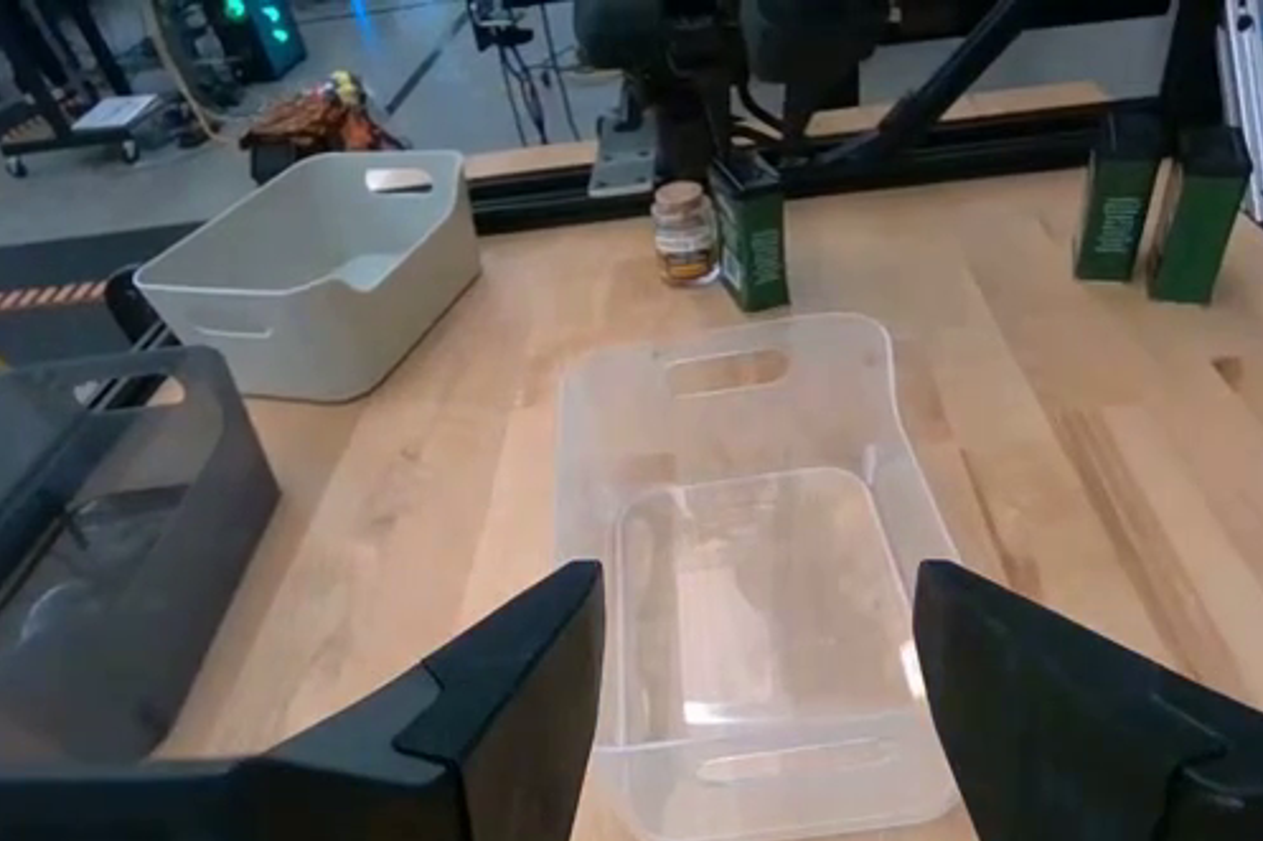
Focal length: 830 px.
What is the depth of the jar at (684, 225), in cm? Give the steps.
Physical size ≈ 6.4 cm
Edges: (678, 181), (692, 282)
Size in the image = √((692 - 678)² + (282 - 181)²) = 102 px
Depth = focal length · physical size / size in the image = 830 · 6.4 / 102 = 52.1 cm
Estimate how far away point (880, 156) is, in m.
0.615
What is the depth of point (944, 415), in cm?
42.3
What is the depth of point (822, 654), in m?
0.325
